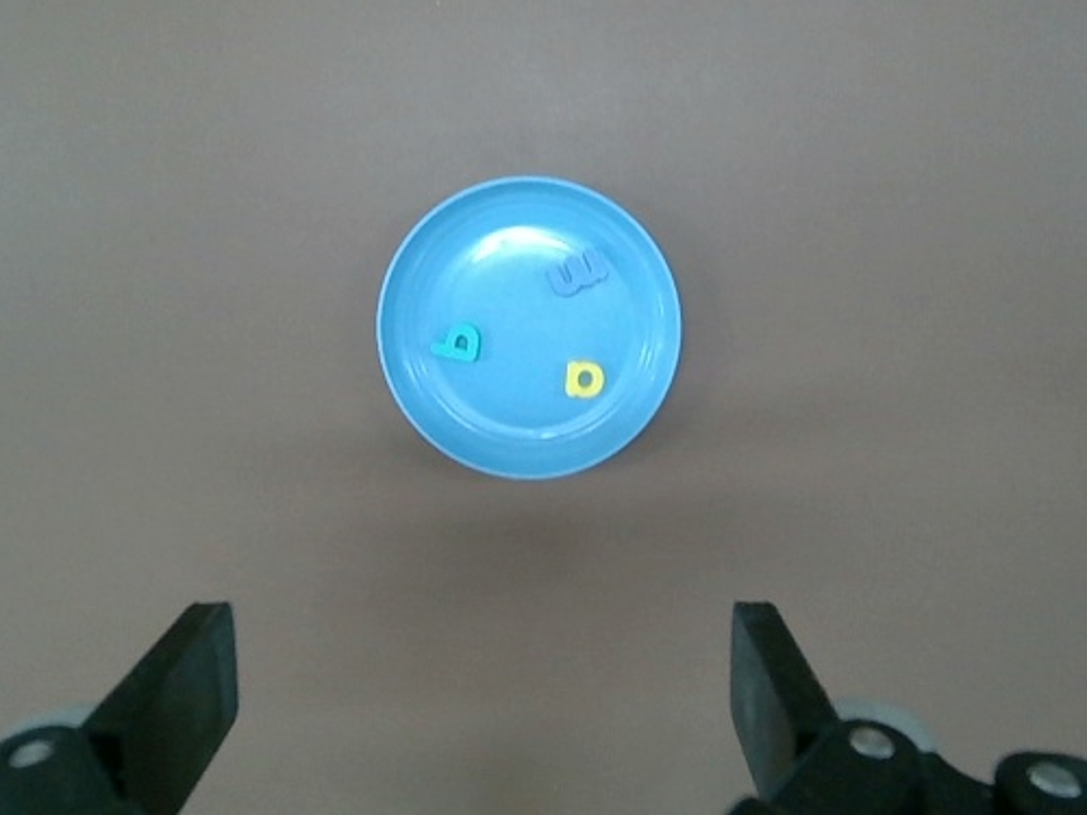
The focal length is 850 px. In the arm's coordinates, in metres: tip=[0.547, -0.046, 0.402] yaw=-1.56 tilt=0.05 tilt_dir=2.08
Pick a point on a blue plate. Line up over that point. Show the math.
Blue plate: pixel (529, 316)
Where the gripper would land: (551, 327)
Gap right in the picture ≈ -0.015 m
Gap up in the picture ≈ 0.007 m
Picture right, in the arm's axes = (cos(yaw), sin(yaw)) = (cos(-1.56), sin(-1.56)) = (0.011, -1.000)
Picture up, in the arm's axes = (-sin(yaw), cos(yaw)) = (1.000, 0.011)
Move = gap right × picture right + gap up × picture up = -0.015 × (0.011, -1.000) + 0.007 × (1.000, 0.011) = (0.007, 0.015) m
New position = tip + move = (0.547, -0.046) + (0.007, 0.015) = (0.554, -0.031) m
Length of the move = √(0.007² + 0.015²) = 0.017 m
Lined up to begin with (within 0.02 m)? 0.017 < 0.02, so yes
